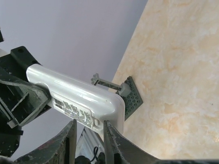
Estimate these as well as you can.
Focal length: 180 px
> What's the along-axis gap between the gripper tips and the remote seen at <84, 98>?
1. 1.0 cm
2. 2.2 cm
2
